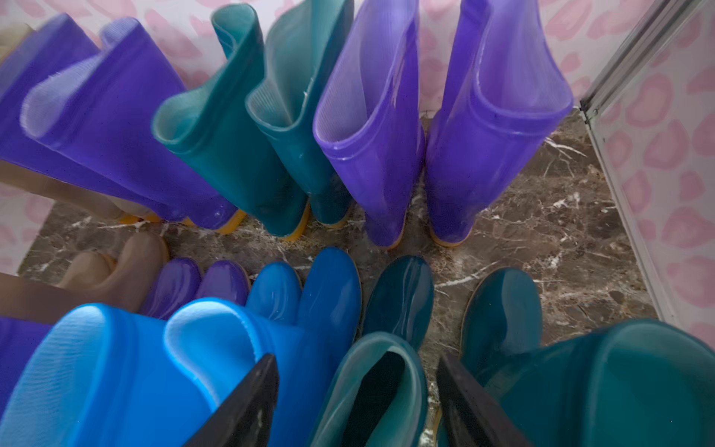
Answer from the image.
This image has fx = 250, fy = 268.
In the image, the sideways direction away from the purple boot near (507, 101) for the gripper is left.
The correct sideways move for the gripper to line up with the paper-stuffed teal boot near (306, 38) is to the left.
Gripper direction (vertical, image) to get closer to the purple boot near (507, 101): up.
